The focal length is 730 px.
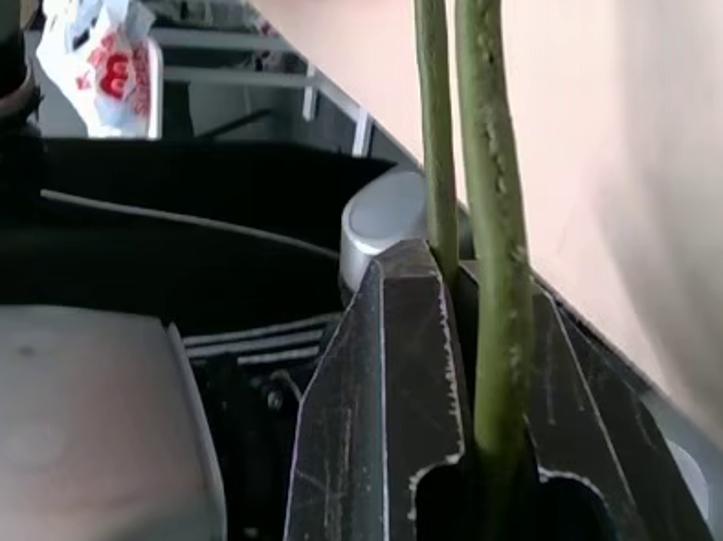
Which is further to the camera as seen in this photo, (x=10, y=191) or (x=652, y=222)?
(x=10, y=191)

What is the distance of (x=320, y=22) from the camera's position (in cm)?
23.6

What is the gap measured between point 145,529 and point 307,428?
231 millimetres

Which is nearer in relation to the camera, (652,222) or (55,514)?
(652,222)

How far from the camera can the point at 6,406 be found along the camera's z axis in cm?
28.7

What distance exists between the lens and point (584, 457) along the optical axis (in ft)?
0.197

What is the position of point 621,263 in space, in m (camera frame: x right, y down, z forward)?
(0.047, -0.001, 0.131)

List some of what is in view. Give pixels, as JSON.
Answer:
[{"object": "thin wire", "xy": [485, 151]}]

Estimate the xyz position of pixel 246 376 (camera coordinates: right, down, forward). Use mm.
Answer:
(-53, 49, 342)

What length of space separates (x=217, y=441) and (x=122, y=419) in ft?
0.128

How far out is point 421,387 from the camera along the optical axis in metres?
0.064

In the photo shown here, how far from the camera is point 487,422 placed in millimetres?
63

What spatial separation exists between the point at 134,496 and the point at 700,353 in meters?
0.221

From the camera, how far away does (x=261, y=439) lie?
1.024 feet

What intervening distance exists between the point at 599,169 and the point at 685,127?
2.1 cm

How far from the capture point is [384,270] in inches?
3.15

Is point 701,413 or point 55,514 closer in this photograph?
point 701,413

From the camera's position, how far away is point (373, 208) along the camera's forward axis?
459mm
